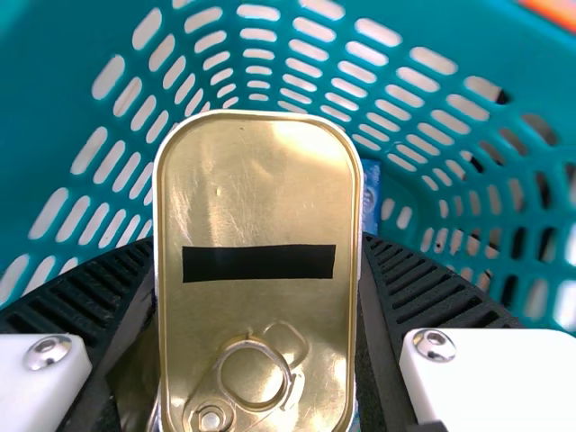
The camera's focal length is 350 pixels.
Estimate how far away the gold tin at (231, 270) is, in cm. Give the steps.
True span ~ 5.7 cm
Endpoints: (155, 271), (357, 269)
Apparent span = sqrt((357 - 155)**2 + (271 - 269)**2) = 202 px
Distance from the camera = focal length * true span / apparent span = 350 * 5.7 / 202 = 9.9 cm
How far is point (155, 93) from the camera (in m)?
0.190
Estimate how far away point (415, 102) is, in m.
0.226
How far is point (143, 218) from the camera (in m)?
0.237
